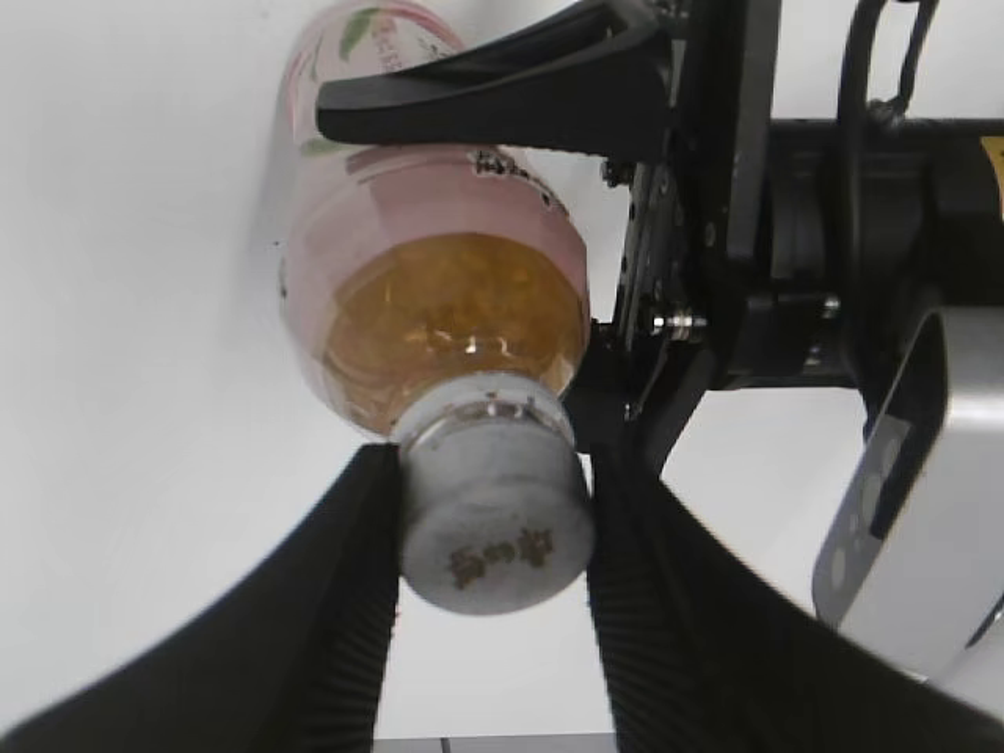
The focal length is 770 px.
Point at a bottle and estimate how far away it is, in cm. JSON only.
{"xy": [436, 297], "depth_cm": 13.1}
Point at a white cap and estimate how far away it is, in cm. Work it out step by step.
Location: (499, 534)
Endpoints: (485, 373), (502, 613)
Apparent span = sqrt((502 - 485)^2 + (613 - 373)^2) = 241 px
Actual span: about 3.5 cm
Distance = focal length * actual span / apparent span = 770 * 3.5 / 241 = 11.2 cm
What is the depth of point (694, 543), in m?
0.089
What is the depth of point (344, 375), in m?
0.137
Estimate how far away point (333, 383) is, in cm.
13.9
